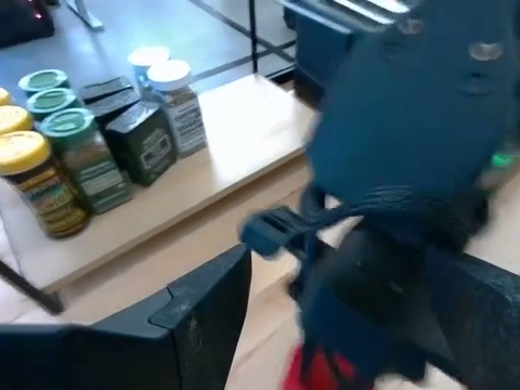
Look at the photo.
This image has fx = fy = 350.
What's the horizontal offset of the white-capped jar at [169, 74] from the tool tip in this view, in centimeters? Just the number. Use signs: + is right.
-15.7
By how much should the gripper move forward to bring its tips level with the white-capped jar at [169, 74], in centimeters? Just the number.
31.5
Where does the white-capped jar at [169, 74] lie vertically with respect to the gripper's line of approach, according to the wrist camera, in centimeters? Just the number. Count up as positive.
+5.2
